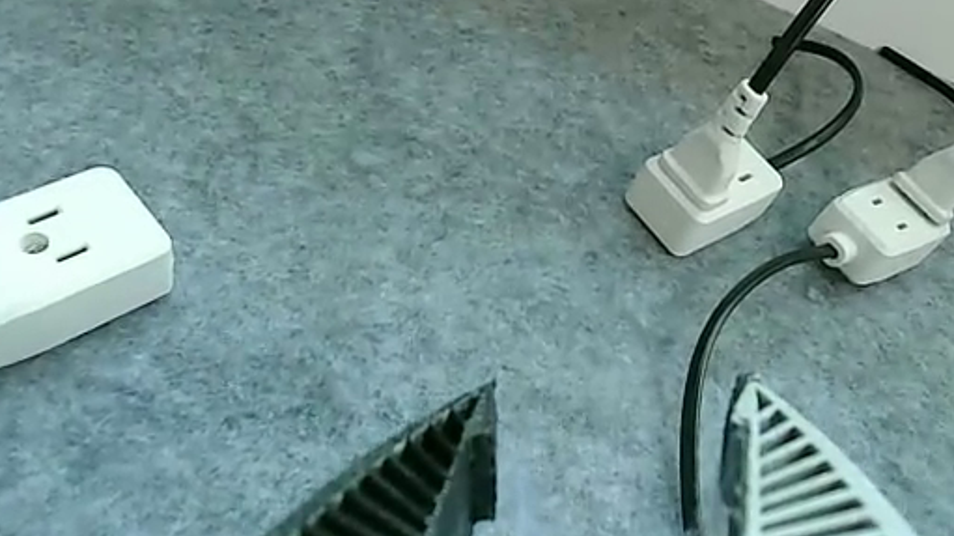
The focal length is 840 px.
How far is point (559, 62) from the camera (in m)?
0.320
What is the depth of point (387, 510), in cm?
10.3
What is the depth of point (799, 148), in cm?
31.7
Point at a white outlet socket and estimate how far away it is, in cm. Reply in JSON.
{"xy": [51, 268], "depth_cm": 18.2}
